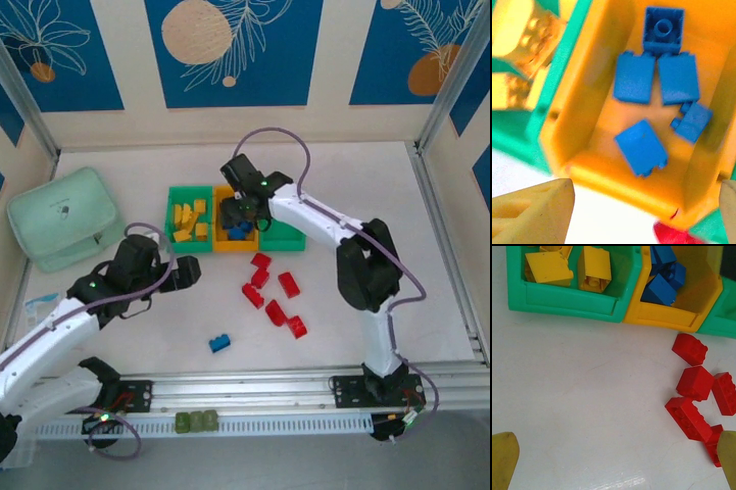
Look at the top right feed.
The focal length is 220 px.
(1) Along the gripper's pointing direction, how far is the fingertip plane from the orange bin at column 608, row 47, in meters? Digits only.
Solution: 0.106
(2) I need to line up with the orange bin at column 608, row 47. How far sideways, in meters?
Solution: left: 0.031
